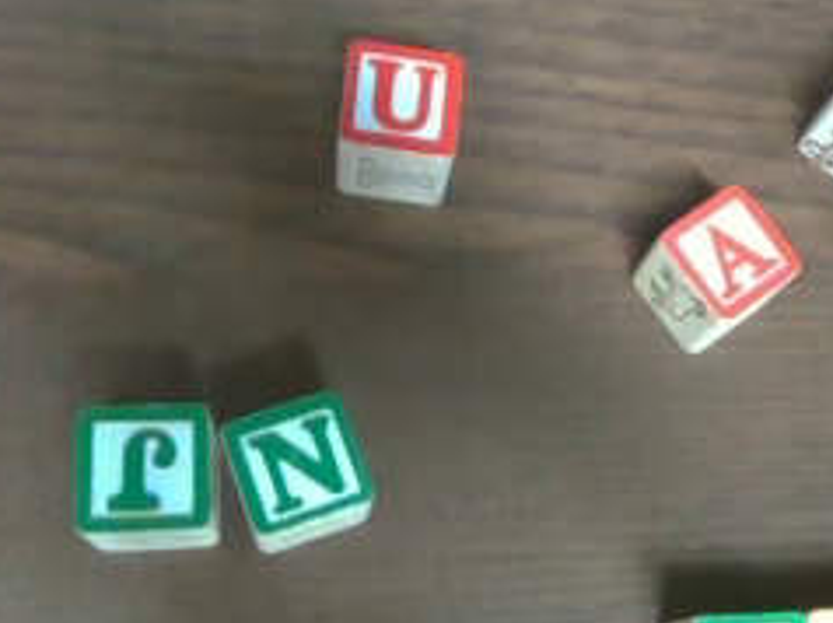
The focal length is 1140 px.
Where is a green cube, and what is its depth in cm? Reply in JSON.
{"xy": [295, 446], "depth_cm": 26.9}
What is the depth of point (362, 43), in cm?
29.4
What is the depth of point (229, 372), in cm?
30.1
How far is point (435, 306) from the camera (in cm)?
31.6
